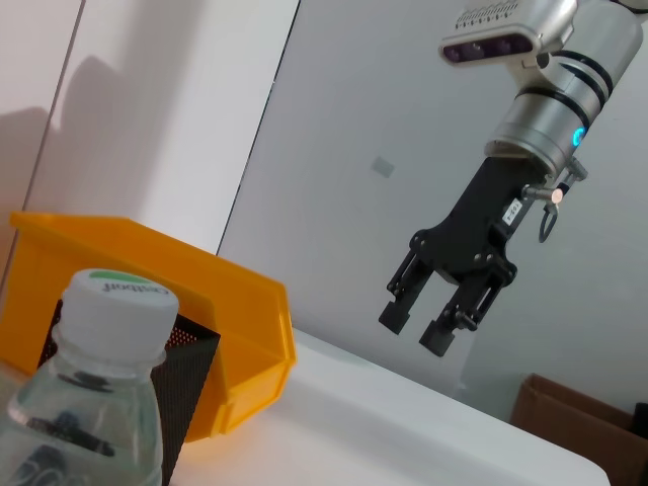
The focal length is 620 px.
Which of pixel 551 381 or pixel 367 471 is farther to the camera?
pixel 551 381

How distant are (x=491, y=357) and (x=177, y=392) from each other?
2.558 m

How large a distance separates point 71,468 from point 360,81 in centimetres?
78.9

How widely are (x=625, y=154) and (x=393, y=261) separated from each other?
2.083 meters

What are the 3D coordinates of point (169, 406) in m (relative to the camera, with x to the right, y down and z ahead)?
(-0.087, 0.095, 0.366)

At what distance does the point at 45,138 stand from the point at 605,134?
2512 mm

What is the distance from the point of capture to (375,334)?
0.888 meters

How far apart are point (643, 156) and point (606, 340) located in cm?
77.9

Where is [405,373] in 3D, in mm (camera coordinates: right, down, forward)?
(125, 181, 880)

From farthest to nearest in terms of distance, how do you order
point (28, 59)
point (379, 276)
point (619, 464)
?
point (619, 464) → point (379, 276) → point (28, 59)

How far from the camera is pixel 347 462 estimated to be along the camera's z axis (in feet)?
1.739

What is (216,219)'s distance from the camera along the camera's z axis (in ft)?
2.959

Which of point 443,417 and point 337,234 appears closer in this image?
point 443,417

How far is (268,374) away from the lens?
502 mm

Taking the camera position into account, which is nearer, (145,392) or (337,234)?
(145,392)

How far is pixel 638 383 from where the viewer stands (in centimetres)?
260.5

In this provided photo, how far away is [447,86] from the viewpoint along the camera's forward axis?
33.79 inches

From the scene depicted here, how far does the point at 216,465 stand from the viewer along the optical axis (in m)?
0.454

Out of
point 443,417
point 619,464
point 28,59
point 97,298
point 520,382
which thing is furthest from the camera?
point 520,382

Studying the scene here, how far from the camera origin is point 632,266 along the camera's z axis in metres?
2.586

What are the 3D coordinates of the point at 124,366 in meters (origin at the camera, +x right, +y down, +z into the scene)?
(-0.055, 0.034, 0.176)

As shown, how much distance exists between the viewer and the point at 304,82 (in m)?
0.907

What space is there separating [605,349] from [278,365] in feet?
8.115
